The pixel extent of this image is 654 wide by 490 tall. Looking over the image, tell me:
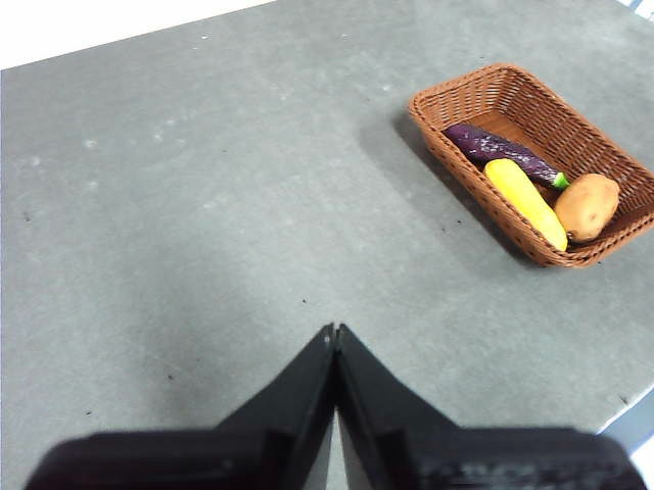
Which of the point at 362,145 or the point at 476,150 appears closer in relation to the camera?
the point at 476,150

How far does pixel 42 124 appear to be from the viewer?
1.962 ft

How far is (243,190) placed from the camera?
1.842 feet

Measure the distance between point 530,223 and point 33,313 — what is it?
1.678 ft

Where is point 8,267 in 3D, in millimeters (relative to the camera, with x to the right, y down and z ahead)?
(-338, 23, 482)

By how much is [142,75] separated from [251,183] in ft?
0.849

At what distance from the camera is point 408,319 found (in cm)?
48.2

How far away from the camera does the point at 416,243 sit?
535 millimetres

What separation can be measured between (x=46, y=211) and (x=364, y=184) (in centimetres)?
36.7

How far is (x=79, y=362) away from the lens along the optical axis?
17.05 inches

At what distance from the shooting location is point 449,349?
1.530ft

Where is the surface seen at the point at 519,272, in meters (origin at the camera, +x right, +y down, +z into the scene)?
(0.208, 0.030, 0.523)

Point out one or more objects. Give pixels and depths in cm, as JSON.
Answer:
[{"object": "woven basket", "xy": [465, 97], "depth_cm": 62.6}, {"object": "yellow oblong vegetable", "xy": [523, 199], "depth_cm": 50.9}, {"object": "tan potato", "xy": [588, 204], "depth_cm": 50.6}, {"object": "purple eggplant", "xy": [496, 152], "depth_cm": 57.0}]

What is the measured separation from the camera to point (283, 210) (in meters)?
0.549

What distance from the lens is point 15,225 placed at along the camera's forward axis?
0.511 m

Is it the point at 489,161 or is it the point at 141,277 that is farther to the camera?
the point at 489,161

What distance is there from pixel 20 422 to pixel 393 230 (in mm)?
407

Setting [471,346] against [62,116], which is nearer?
[471,346]
